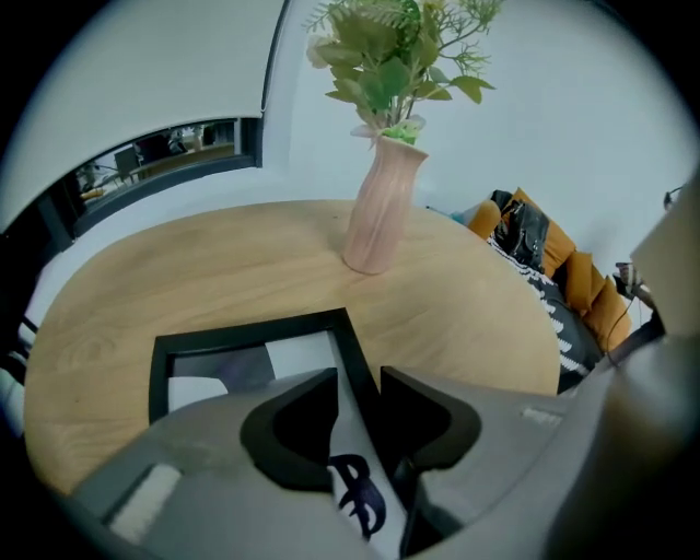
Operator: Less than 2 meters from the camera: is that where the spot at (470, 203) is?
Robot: Yes.
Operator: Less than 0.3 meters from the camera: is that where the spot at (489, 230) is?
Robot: No.
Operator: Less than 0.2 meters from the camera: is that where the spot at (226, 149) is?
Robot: No.
